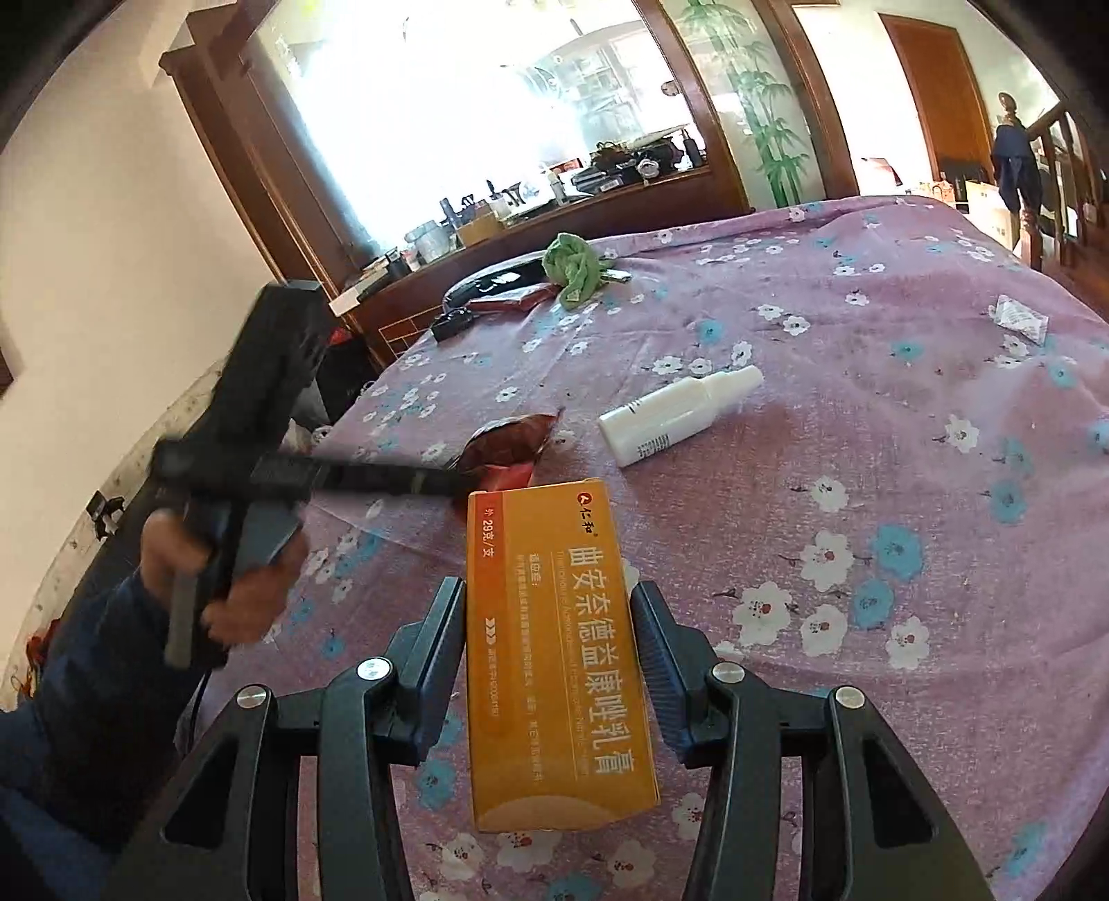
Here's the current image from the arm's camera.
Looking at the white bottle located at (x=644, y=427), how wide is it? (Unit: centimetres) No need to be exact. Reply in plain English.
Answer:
Side to side, the width of the white bottle located at (x=644, y=427) is about 3 cm.
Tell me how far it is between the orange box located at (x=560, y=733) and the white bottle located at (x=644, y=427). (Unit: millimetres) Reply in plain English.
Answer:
Straight-line distance, the orange box located at (x=560, y=733) to the white bottle located at (x=644, y=427): 159 mm.
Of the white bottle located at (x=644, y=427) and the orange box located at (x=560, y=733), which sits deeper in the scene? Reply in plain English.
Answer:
Of the white bottle located at (x=644, y=427) and the orange box located at (x=560, y=733), the more remote from the camera is the white bottle.
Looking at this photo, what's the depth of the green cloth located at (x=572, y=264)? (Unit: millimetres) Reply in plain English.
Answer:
The green cloth located at (x=572, y=264) lies at roughly 492 mm from the camera.
